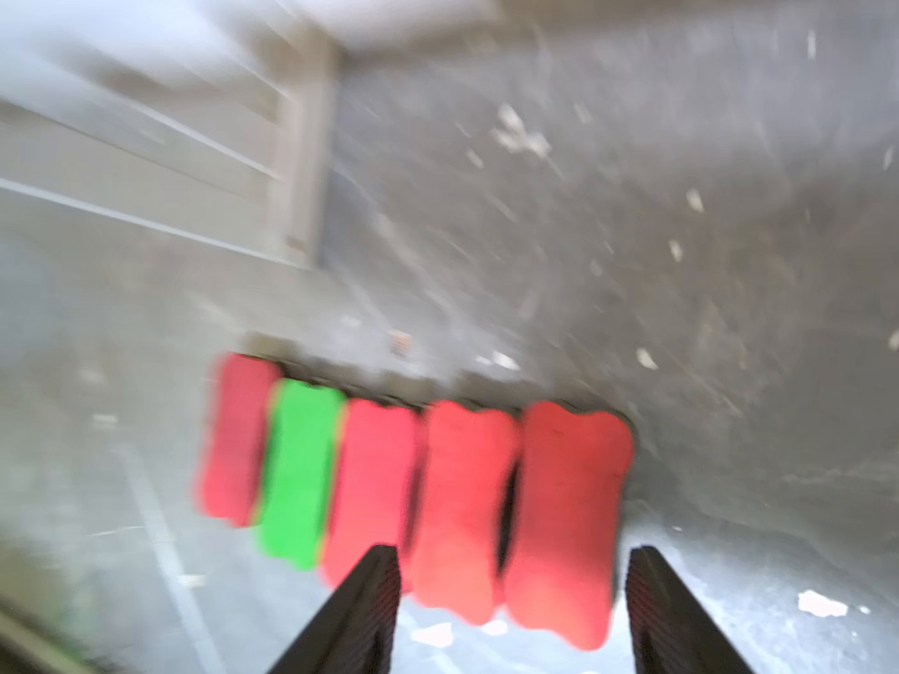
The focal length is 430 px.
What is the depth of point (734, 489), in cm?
14.4
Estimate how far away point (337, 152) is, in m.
0.210
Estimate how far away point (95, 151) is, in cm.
12.7
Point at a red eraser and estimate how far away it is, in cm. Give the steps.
Pixel: (575, 447)
Endpoints: (514, 519), (617, 533)
Size in the image = √((617 − 514)² + (533 − 519)²) = 104 px
True size ≈ 3.4 cm
Distance from the camera = focal length × true size ÷ size in the image = 430 × 3.4 ÷ 104 = 14.1 cm
